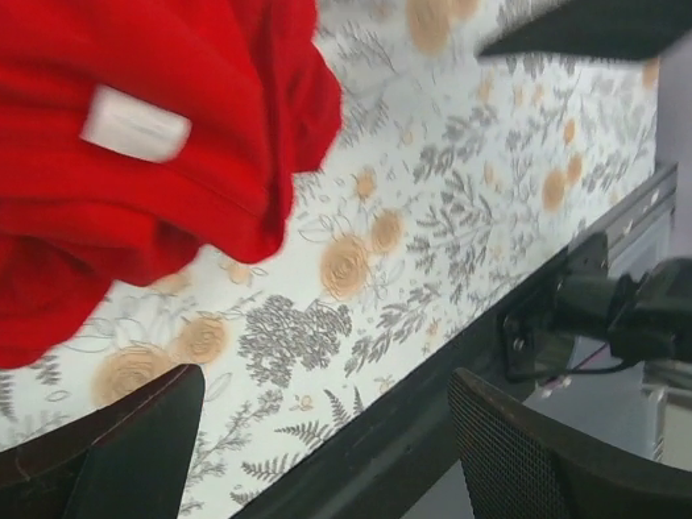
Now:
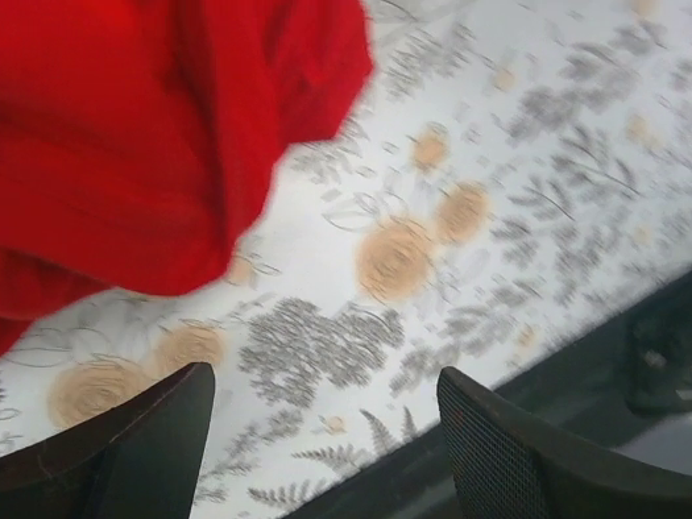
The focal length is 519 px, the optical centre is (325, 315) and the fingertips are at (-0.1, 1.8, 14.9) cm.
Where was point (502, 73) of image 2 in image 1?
[407, 133]
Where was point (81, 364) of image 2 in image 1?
[121, 349]
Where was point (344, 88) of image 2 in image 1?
[326, 137]
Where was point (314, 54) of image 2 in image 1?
[310, 114]
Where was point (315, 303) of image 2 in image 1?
[292, 299]
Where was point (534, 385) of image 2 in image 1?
[441, 366]
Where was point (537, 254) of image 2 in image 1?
[436, 264]
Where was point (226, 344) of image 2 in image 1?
[229, 333]
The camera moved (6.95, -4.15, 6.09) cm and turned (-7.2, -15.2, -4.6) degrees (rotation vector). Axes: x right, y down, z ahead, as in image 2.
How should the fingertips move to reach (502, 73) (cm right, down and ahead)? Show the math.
Same point in image 1: (407, 133)
Lens distortion: small
With the camera's turn undone = (407, 133) rotated by (7.2, 15.2, 4.6) degrees = (588, 50)
Shift in x = 588 - 502 = 86 px
Pixels from centre = 588 - 325 = 263 px
Depth = (focal length * move right - pixels from centre * move ahead) / shift = (519 * 6.95 - 263 * 6.09) / 86 = (3607.05 - 1601.67) / 86 = 2005.38 / 86 = 23.3 cm
Right of the camera ~ 8.1 cm
Down from the camera ~ -11.1 cm
From the fingertips = (right, down, depth) - fingertips = (8.1, -11.1, 23.3) - (-0.1, 1.8, 14.9) = (8.2, -12.9, 8.4) cm
Between the fingers? no
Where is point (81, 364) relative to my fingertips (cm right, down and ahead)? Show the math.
Same point in image 1: (121, 349)
Lens distortion: small
With the camera's turn undone = (121, 349) rotated by (7.2, 15.2, 4.6) degrees = (269, 273)
Shift in x = 269 - 81 = 188 px
Pixels from centre = 269 - 325 = -56 px
Depth = (focal length * move right - pixels from centre * move ahead) / shift = (519 * 6.95 - (-56) * 6.09) / 188 = (3607.05 - (-341.04)) / 188 = 3948.09 / 188 = 21.0 cm
Right of the camera = (x - centre x) * depth / focal length = (81 - 325) * 21.0 / 519 = -9.9 cm
Down from the camera = (y - centre y) * depth / focal length = (364 - 315) * 21.0 / 519 = 2.0 cm
From the fingertips = (right, down, depth) - fingertips = (-9.9, 2.0, 21.0) - (-0.1, 1.8, 14.9) = (-9.8, 0.2, 6.1) cm
Between the fingers? no
